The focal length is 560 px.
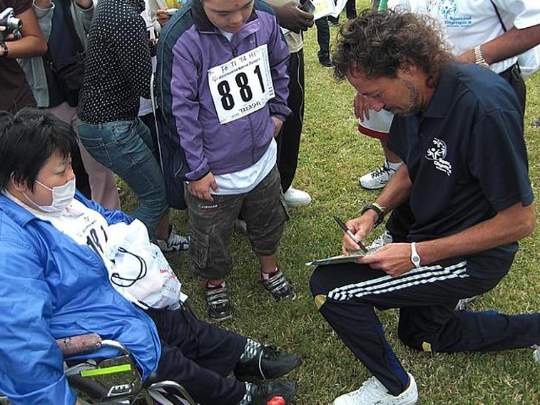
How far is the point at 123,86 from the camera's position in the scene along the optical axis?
108 inches

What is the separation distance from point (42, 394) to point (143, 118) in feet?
6.13

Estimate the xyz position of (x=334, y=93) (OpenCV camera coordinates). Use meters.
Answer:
(0.70, -1.18, 6.05)

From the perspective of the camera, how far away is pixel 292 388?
8.26 ft

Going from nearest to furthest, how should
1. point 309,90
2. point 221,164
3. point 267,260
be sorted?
point 221,164 → point 267,260 → point 309,90

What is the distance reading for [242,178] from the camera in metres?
2.70

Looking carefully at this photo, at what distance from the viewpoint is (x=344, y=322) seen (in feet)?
7.70

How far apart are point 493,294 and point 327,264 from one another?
123cm

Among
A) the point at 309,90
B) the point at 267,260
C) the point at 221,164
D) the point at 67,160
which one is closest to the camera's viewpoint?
the point at 67,160

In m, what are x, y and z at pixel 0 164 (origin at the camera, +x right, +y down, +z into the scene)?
(-0.93, -0.13, 1.92)

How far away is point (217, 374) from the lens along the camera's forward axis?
2313 mm

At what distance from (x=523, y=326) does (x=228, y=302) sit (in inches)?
59.3

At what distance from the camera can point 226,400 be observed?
2.32 metres

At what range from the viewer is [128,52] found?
8.58 ft

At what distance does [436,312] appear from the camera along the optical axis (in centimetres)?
255

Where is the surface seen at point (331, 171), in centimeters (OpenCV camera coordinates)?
(49, -25, 447)

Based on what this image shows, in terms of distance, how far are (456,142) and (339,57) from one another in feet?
1.72

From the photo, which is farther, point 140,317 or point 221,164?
point 221,164

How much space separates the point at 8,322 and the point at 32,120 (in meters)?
0.70

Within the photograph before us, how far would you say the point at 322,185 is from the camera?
428 centimetres

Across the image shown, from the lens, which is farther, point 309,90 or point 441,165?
point 309,90

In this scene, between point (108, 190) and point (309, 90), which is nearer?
point (108, 190)

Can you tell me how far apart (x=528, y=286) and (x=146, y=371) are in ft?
7.23
